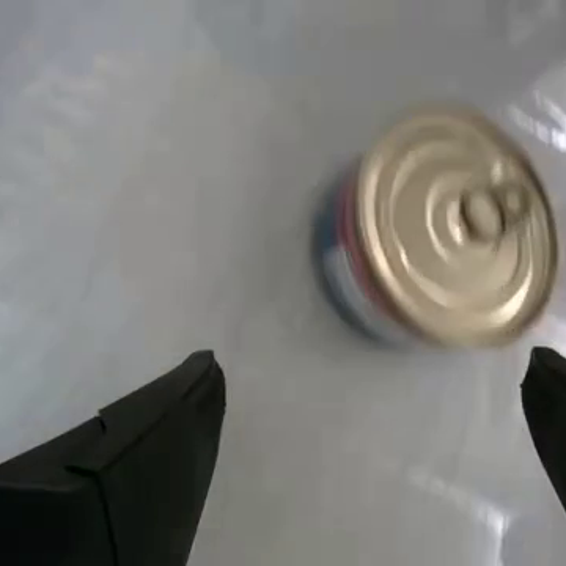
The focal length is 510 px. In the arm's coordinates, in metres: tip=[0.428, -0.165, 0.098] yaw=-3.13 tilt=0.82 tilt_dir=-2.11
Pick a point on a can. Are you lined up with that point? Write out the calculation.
Can: pixel (448, 228)
Going straight down, the gripper lands at: (249, 406)
Offset right in the picture ≈ 0.050 m
Offset up in the picture ≈ 0.055 m
Picture right, in the arm's axes = (cos(yaw), sin(yaw)) = (cos(-3.13), sin(-3.13)) = (-1.000, -0.012)
Picture up, in the arm's axes = (-sin(yaw), cos(yaw)) = (0.012, -1.000)
Move = offset right · picture right + offset up · picture up = 0.050 · (-1.000, -0.012) + 0.055 · (0.012, -1.000) = (-0.049, -0.056) m
Target = tip + move = (0.428, -0.165) + (-0.049, -0.056) = (0.379, -0.221) m
Distance to move = √((-0.049)² + (-0.056)²) = 0.074 m
Lined up (within 0.02 m)? 0.074 ≥ 0.02, so no
